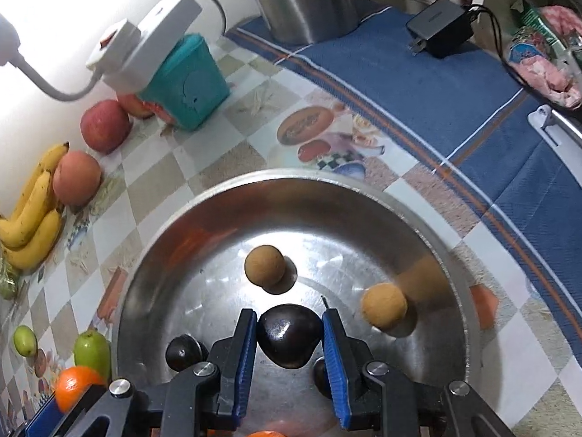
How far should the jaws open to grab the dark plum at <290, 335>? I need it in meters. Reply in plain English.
0.027 m wide.
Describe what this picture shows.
A gripper holds a shiny dark round fruit over a metal basin containing brown and dark round items, with bananas and other fruit on the checked tablecloth to the left and a blue cloth to the right.
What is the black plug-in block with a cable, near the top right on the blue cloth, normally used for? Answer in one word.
Charging
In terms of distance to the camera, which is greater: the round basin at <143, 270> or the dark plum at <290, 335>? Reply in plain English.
That would be the round basin.
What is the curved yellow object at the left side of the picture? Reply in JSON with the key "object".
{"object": "bananas"}
